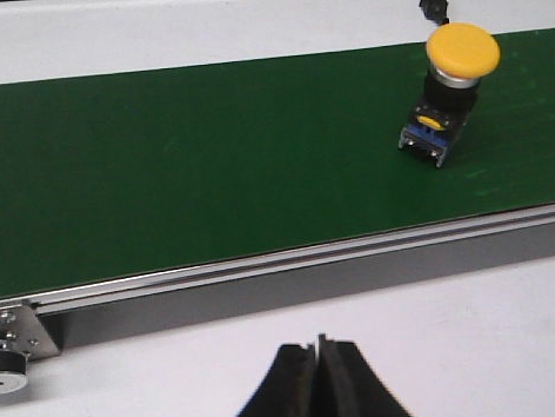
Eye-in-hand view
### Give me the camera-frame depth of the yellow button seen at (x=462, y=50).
Roughly 30.1 centimetres.

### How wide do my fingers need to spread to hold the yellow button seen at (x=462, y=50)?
Roughly 3.7 centimetres.

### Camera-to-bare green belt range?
Roughly 32.8 centimetres.

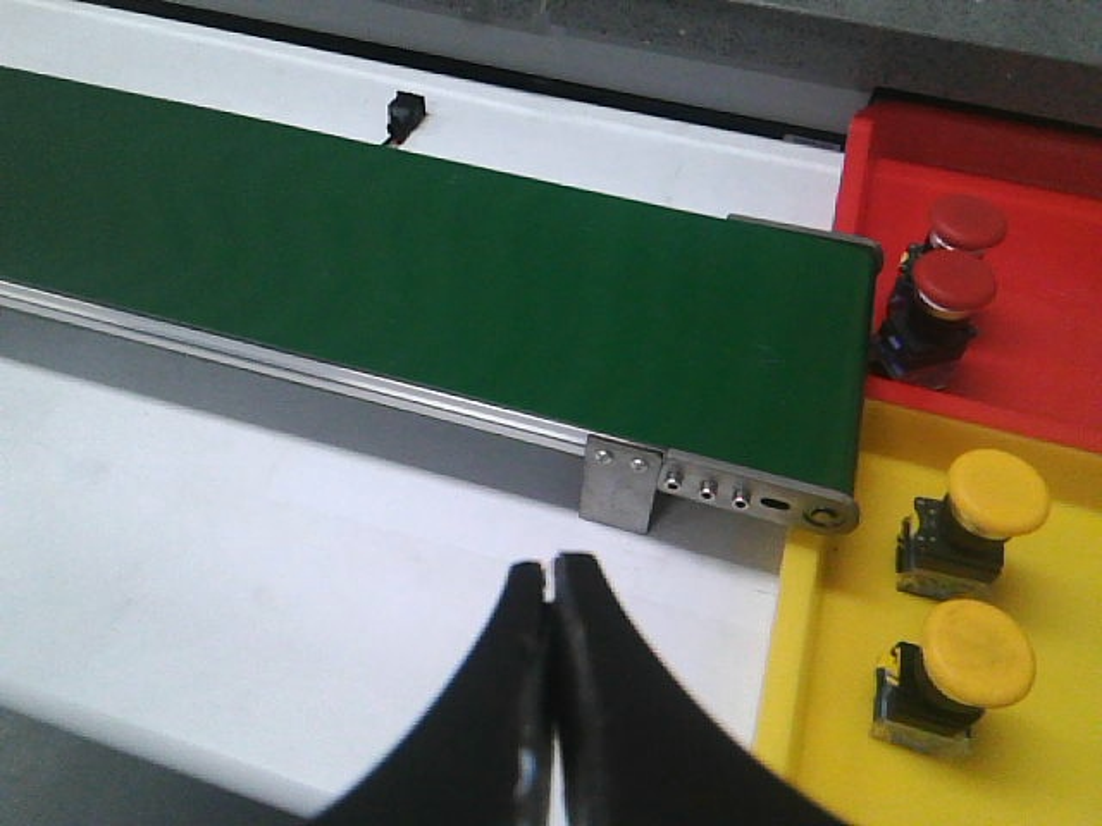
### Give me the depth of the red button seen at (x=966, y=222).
Roughly 42.3 centimetres.

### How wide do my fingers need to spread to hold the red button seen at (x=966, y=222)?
Roughly 3.6 centimetres.

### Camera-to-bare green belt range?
Roughly 39.5 centimetres.

